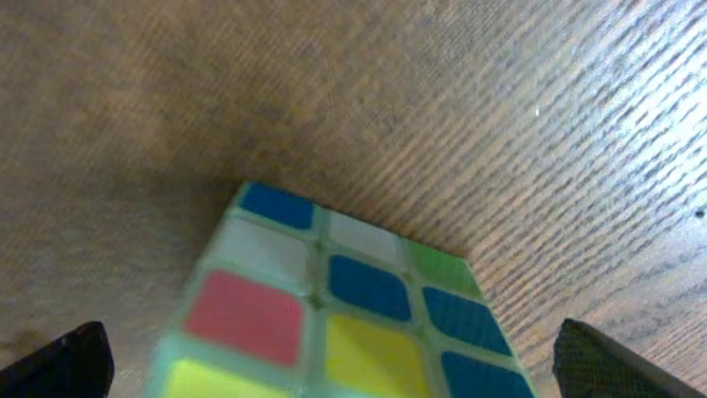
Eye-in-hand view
* **left-right and up-down from the tool axis to the multicoloured puzzle cube:** Right by 3 millimeters and up by 21 millimeters
